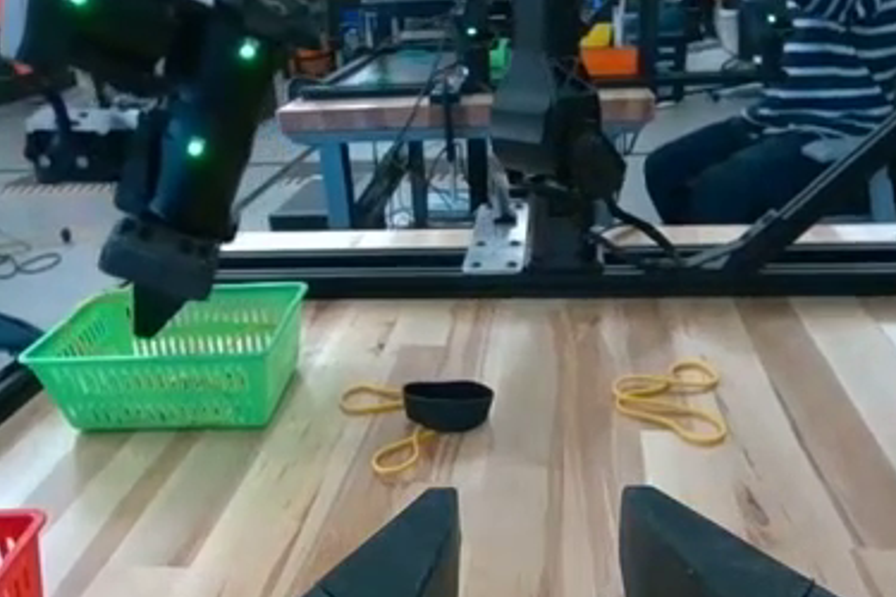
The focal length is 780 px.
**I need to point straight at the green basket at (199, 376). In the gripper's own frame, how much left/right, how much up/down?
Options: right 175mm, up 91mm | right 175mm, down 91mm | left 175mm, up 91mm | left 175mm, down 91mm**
left 175mm, down 91mm

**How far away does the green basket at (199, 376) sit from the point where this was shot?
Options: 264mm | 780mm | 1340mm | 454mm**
454mm

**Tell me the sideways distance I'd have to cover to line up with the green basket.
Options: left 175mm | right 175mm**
left 175mm

